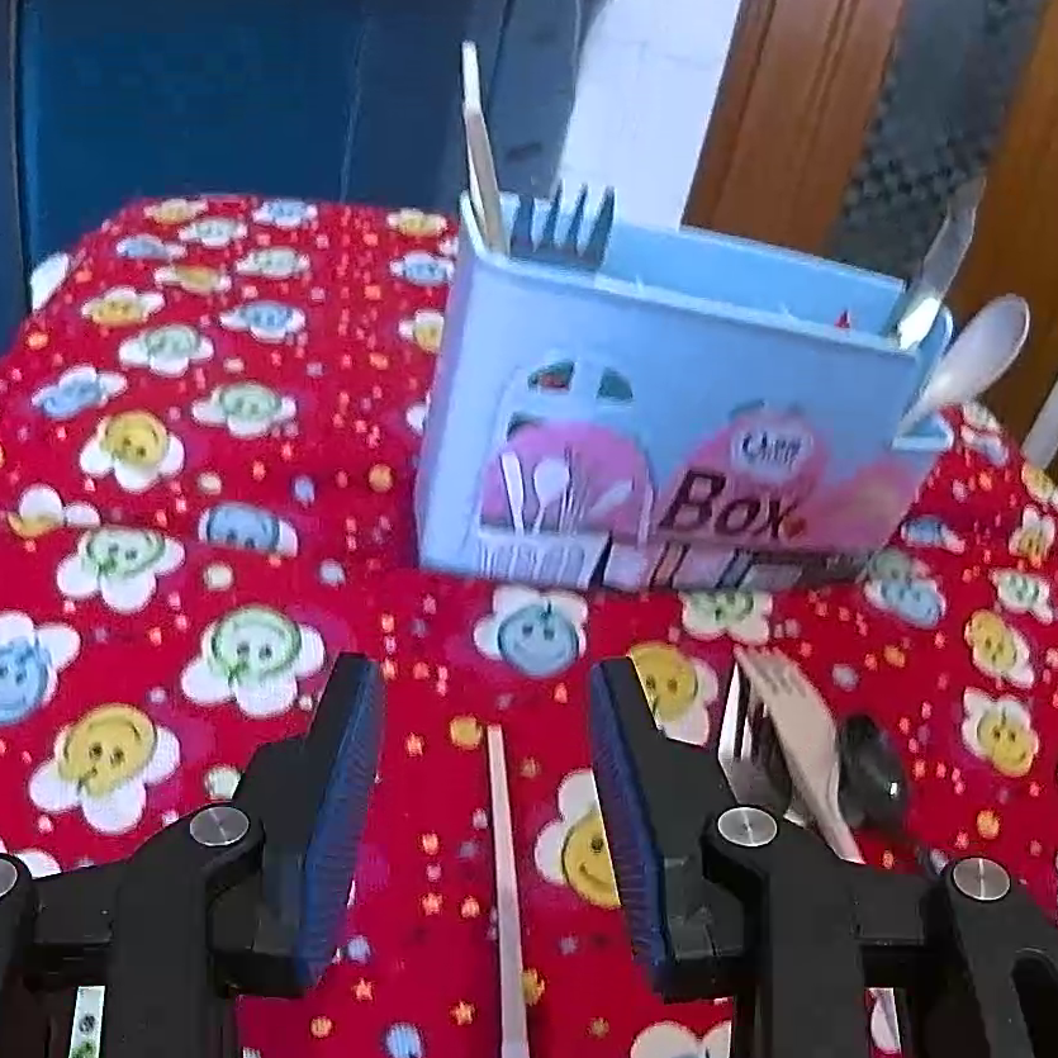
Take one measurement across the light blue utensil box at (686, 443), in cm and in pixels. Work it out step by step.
Actual size: about 12.5 cm
Edge pixels: (668, 586), (713, 233)
Size in the image = sqrt((713 - 668)^2 + (586 - 233)^2) = 356 px
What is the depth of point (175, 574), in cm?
23.1
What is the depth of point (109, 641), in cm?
20.7
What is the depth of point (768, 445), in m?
0.236
